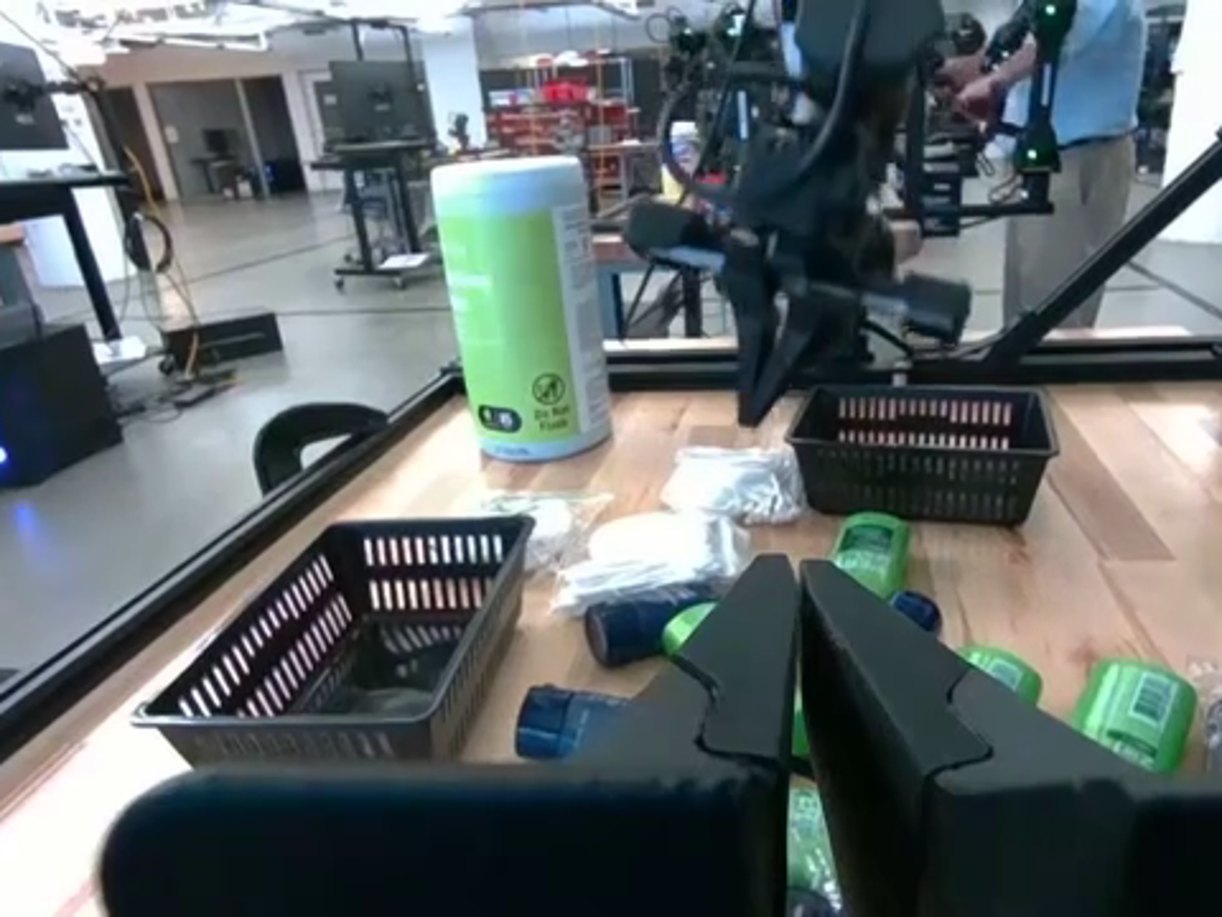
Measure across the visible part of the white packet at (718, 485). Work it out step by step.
True span ≈ 9.0 cm
Edges: (665, 487), (802, 483)
Apparent span = √((802 − 665)² + (487 − 483)²) = 137 px
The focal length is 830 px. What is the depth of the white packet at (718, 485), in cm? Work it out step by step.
Depth = focal length × true span / apparent span = 830 × 9.0 / 137 = 54.5 cm
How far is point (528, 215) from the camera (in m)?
0.564
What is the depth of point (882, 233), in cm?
42.4
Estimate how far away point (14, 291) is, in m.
3.519
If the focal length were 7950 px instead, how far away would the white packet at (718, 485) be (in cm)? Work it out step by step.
Depth = focal length × true span / apparent span = 7950 × 9.0 / 137 = 522.3 cm
